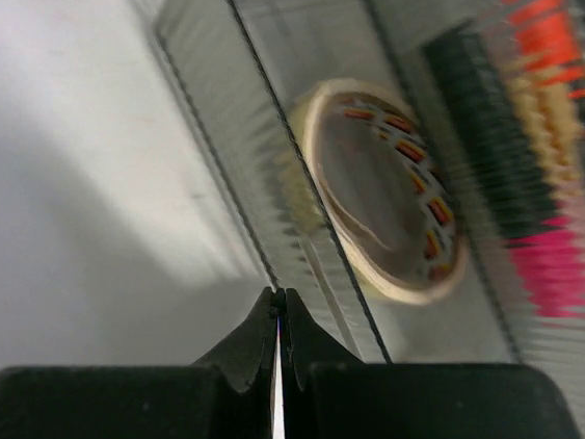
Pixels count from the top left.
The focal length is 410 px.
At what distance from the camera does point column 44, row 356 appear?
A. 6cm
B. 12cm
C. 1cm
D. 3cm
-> B
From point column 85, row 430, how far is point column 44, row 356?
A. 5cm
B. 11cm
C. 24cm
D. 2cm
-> B
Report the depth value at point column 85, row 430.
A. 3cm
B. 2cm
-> A
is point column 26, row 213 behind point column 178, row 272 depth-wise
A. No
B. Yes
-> A
